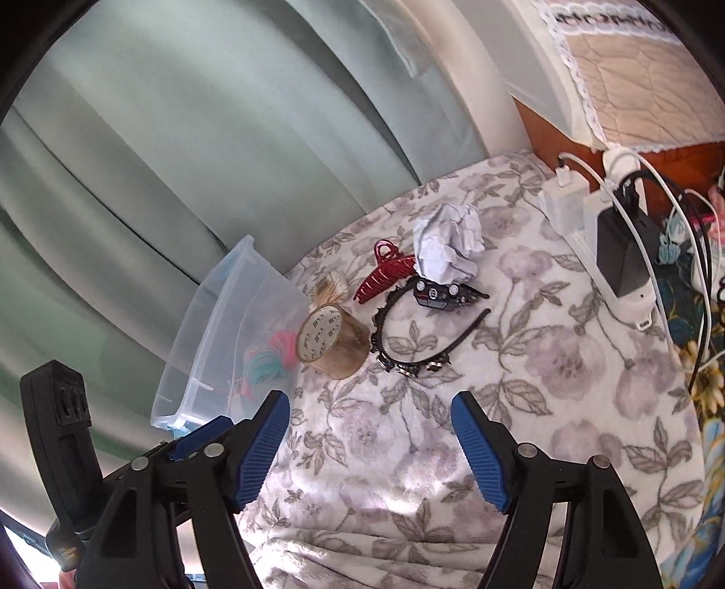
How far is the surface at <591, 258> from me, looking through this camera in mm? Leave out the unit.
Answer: 188
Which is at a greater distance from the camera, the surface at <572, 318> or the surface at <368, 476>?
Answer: surface at <368, 476>
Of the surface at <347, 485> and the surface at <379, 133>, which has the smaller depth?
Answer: surface at <347, 485>
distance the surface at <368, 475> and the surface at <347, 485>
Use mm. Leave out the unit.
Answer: 27
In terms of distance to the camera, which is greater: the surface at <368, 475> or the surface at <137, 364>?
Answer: surface at <137, 364>
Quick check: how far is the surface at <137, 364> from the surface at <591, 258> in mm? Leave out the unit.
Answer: 744
